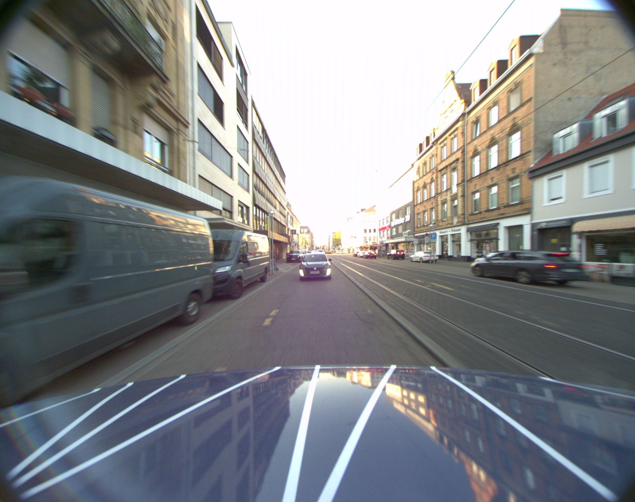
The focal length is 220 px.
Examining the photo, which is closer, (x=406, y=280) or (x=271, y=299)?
(x=271, y=299)

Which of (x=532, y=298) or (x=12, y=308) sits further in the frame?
(x=532, y=298)

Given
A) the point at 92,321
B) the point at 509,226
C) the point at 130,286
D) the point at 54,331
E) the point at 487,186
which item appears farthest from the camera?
the point at 487,186

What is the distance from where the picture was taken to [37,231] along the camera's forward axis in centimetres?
219

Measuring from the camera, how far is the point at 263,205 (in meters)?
26.9

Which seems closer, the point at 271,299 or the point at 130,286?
the point at 130,286

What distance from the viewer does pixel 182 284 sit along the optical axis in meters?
4.48

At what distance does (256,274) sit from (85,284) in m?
7.13

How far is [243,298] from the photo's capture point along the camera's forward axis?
26.7 ft

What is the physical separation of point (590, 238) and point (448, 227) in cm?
1448

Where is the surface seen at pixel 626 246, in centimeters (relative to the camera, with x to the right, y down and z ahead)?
(1906, -28, 1381)

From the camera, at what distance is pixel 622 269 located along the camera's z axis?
994 cm

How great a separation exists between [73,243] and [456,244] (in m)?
32.0

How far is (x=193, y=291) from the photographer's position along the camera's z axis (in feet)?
16.2

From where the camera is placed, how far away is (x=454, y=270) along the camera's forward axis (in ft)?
57.6

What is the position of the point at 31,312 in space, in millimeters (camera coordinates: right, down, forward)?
(-2646, 569, 2072)

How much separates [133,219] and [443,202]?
107 ft

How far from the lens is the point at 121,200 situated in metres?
7.49

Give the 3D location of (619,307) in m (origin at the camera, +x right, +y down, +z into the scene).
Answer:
(8.37, 1.57, 6.17)

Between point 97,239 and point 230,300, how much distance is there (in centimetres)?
473

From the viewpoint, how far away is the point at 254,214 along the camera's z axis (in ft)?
76.8

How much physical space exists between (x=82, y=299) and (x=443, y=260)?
32.1m

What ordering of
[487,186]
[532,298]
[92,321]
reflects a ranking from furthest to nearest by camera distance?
[487,186] > [532,298] > [92,321]
